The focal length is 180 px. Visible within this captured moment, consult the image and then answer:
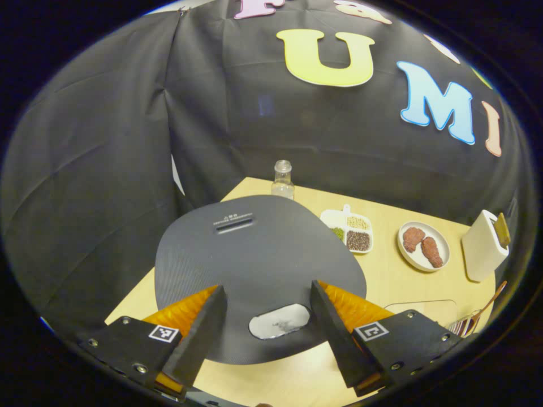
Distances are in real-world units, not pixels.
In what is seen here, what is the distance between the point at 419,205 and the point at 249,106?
866 millimetres

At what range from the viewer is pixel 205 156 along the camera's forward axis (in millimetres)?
798

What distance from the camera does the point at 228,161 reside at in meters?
0.791

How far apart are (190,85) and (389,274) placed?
108.0 centimetres

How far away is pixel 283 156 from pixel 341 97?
355 mm

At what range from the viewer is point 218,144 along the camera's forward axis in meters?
0.750

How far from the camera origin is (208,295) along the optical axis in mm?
124

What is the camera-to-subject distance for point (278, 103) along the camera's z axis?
57.4 cm

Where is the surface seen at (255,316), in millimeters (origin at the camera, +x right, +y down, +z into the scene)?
(-14, 119, 137)

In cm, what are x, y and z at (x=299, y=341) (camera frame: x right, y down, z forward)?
(2.6, 13.8, 11.3)

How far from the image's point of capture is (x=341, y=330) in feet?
0.234

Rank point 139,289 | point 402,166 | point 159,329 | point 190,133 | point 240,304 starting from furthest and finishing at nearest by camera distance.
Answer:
1. point 190,133
2. point 402,166
3. point 139,289
4. point 240,304
5. point 159,329

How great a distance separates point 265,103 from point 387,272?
749 millimetres

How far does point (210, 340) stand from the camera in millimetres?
85

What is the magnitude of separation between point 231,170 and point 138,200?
47.4cm

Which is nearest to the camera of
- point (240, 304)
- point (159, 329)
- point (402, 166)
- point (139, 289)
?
point (159, 329)

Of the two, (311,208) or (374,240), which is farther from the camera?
(311,208)

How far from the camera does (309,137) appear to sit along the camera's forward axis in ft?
2.046

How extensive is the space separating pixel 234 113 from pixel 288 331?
0.771 metres

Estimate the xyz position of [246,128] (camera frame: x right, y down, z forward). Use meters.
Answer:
(-0.098, -0.348, 0.670)

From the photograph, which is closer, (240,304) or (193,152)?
(240,304)

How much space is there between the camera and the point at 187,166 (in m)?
0.858

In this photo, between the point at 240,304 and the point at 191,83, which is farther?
the point at 191,83
